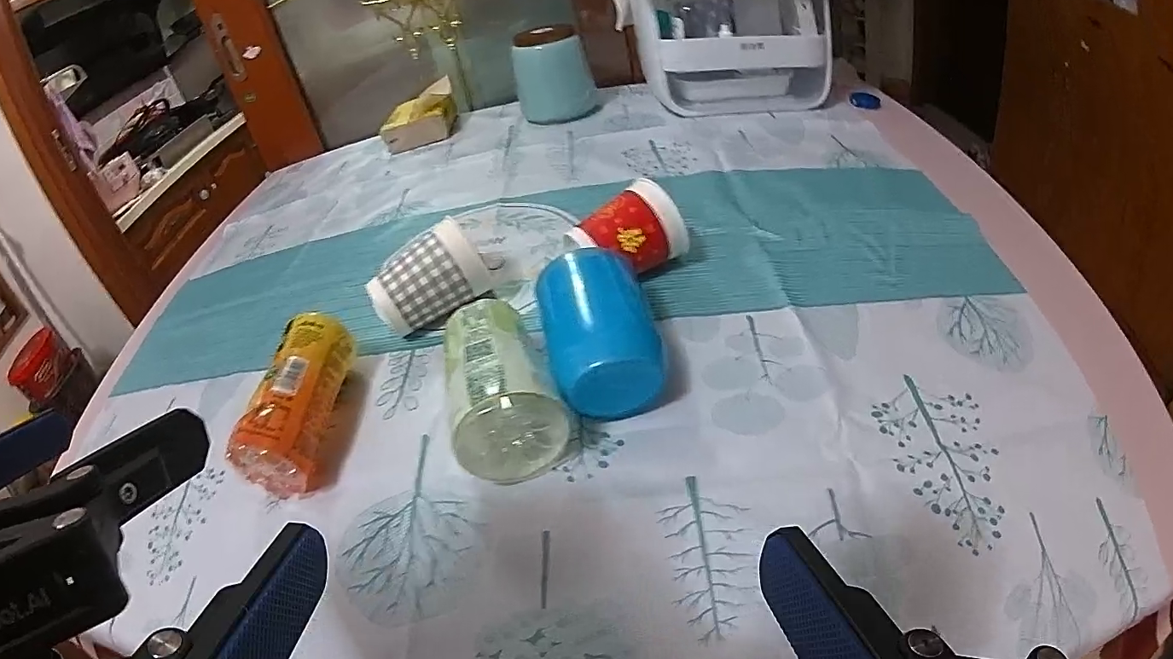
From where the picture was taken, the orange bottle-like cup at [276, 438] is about 30.6 cm away.
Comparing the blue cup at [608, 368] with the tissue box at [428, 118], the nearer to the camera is the blue cup.
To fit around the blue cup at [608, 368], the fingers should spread 6.7 cm.
